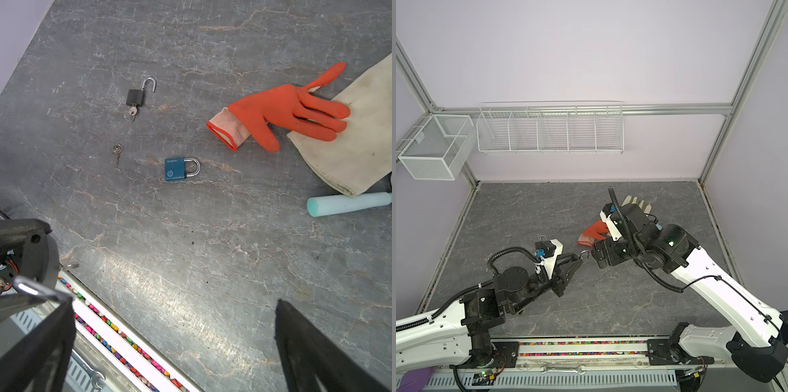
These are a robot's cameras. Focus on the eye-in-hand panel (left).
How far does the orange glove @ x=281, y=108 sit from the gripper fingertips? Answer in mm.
Estimated at 336 mm.
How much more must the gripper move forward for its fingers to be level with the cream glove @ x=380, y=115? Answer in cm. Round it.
26 cm.
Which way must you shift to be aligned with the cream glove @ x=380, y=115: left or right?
It's right for the cream glove @ x=380, y=115.
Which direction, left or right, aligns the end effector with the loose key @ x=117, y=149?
Left!
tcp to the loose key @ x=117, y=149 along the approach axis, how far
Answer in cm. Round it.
Around 36 cm to go.
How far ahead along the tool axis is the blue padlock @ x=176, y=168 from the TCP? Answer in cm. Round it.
About 29 cm, forward only.
